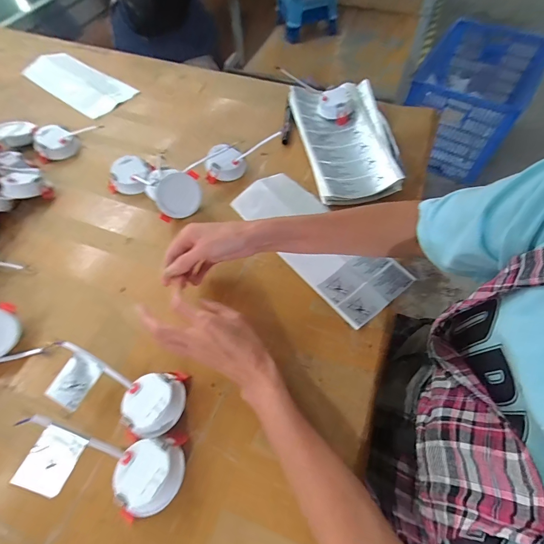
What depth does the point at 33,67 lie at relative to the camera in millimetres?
805

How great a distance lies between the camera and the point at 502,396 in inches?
9.76

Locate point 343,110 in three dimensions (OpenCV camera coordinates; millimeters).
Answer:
(139, -314, 624)

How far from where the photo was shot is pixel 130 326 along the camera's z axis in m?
0.440

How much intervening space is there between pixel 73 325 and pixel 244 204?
1.026 feet

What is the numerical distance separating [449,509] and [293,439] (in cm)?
14.4

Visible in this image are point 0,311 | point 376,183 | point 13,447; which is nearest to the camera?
point 13,447

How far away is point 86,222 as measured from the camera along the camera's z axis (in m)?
0.550

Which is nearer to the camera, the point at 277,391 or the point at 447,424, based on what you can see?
the point at 447,424

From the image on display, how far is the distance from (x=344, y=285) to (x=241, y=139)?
0.400 meters

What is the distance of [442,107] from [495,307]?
1.484m

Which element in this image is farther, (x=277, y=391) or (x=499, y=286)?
(x=277, y=391)

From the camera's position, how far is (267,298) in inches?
18.44

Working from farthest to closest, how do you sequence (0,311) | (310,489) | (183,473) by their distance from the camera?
(0,311), (183,473), (310,489)

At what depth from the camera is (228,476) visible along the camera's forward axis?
349mm

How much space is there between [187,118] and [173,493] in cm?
67.8

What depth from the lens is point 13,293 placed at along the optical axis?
0.472 m

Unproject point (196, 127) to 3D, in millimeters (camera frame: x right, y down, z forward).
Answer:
(-164, -312, 691)

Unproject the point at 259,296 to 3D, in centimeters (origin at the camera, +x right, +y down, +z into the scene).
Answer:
(-1.9, 3.6, 46.9)

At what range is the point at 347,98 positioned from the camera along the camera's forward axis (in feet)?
2.043

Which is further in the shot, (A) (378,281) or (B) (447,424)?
(A) (378,281)

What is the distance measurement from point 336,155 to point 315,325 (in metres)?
0.326

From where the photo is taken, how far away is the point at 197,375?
408 millimetres
